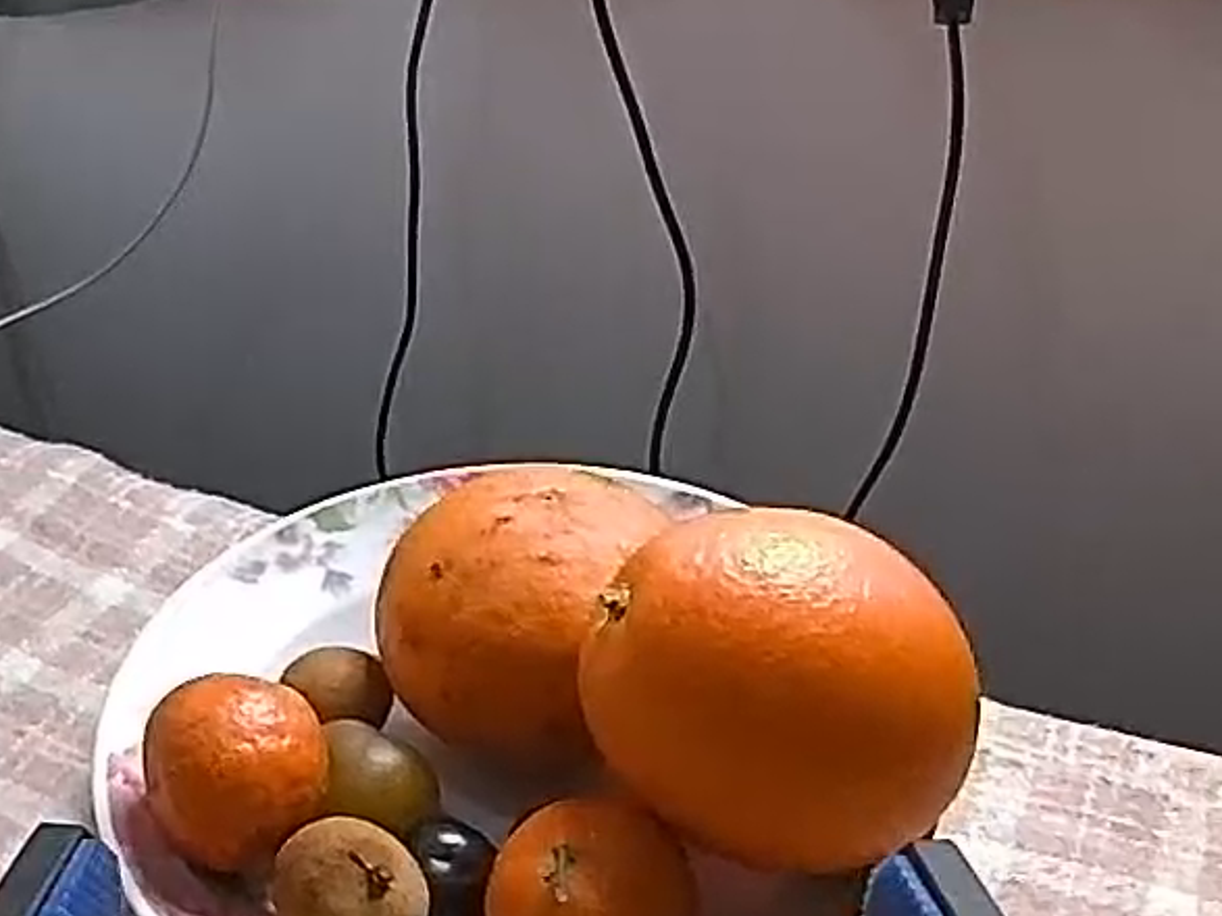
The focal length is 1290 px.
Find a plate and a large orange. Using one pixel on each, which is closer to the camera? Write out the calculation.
Plate: pixel (294, 583), depth ≈ 31.3 cm
Large orange: pixel (781, 685), depth ≈ 19.8 cm
Depths: 19.8 < 31.3
Answer: large orange
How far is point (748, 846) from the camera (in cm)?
20.9
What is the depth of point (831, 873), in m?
0.23
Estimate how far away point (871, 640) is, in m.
0.20
